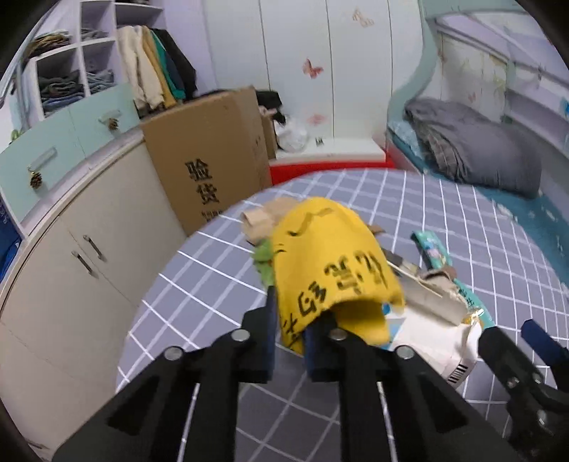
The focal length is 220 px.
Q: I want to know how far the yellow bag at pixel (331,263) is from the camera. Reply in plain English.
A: 95 mm, roughly.
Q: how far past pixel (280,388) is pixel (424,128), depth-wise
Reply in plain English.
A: That's about 758 mm.
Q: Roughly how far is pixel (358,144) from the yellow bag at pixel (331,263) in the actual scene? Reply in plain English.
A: About 1383 mm.
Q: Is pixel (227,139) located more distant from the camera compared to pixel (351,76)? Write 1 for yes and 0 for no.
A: 0
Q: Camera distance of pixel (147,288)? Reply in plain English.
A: That's 801 mm.
